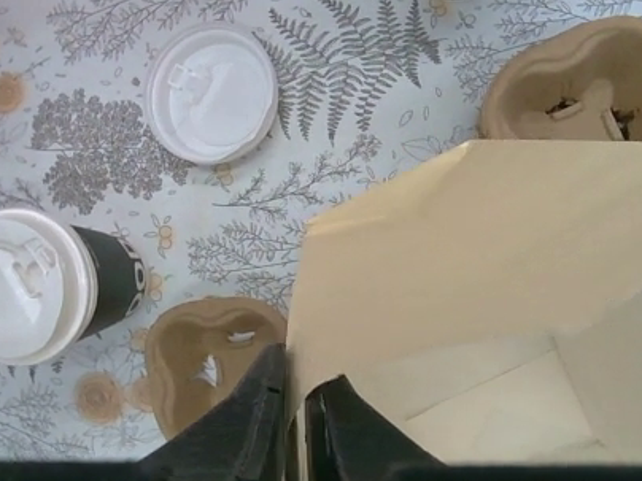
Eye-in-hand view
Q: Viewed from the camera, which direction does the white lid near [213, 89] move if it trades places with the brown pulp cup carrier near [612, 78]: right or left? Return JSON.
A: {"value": "right"}
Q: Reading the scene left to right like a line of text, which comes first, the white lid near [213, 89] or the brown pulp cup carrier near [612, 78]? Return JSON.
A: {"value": "the white lid"}
